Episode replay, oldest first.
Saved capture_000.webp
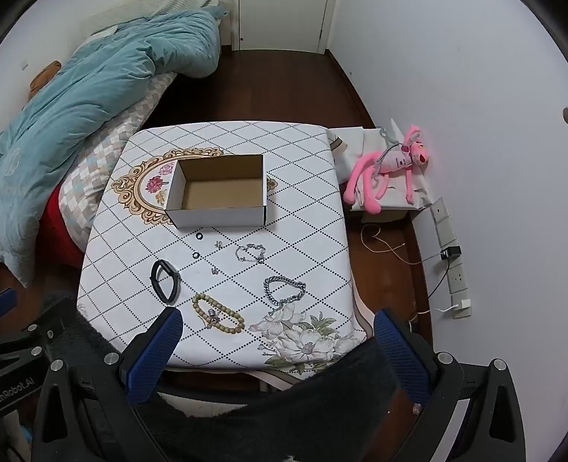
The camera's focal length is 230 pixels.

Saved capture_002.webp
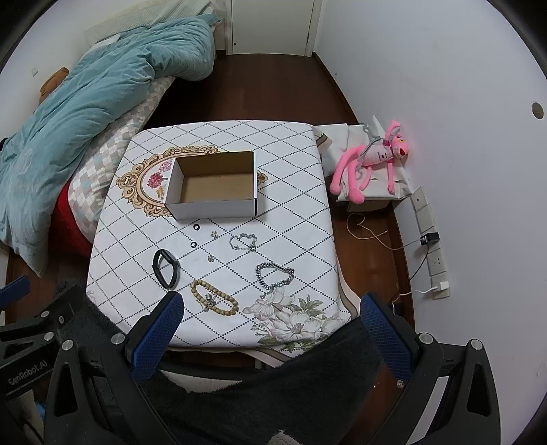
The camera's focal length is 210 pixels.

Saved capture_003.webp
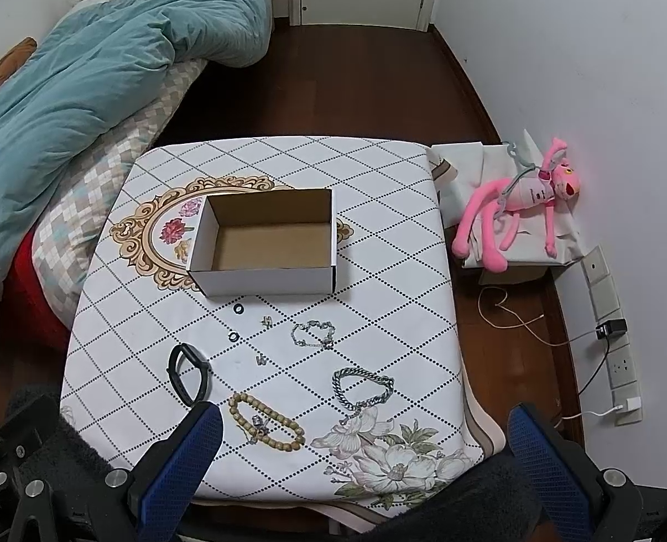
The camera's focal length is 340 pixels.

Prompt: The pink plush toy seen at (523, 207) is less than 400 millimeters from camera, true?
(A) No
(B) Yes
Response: A

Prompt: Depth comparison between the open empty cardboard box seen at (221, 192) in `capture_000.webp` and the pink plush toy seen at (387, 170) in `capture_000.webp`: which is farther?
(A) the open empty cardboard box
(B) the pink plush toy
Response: B

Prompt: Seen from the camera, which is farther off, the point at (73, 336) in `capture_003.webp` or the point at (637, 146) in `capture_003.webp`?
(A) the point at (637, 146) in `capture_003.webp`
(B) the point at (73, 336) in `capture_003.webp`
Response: A

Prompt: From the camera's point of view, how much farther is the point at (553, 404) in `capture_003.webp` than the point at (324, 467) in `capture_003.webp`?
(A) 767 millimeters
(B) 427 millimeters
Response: B

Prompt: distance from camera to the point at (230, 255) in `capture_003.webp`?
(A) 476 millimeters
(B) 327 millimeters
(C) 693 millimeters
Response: A

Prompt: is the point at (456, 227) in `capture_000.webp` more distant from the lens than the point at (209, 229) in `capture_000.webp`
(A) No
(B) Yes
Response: B

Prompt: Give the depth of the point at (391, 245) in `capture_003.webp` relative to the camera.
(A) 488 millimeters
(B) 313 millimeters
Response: A

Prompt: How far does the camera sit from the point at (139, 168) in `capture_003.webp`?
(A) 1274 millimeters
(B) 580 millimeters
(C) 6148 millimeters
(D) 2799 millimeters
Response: B

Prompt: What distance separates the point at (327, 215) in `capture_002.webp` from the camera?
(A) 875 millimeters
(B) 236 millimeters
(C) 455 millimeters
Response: C

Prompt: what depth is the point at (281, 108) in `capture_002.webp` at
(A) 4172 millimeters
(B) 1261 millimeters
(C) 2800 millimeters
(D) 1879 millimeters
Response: B

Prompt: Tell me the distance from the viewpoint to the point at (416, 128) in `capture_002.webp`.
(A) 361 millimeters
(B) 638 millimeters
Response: B

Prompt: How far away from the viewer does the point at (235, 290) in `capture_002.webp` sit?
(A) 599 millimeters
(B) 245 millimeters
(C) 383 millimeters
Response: C

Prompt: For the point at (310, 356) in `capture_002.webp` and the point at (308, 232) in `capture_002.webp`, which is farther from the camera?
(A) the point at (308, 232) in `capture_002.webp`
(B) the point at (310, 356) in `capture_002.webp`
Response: A

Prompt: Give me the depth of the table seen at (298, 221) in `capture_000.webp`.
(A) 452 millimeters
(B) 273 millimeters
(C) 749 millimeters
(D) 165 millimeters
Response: A

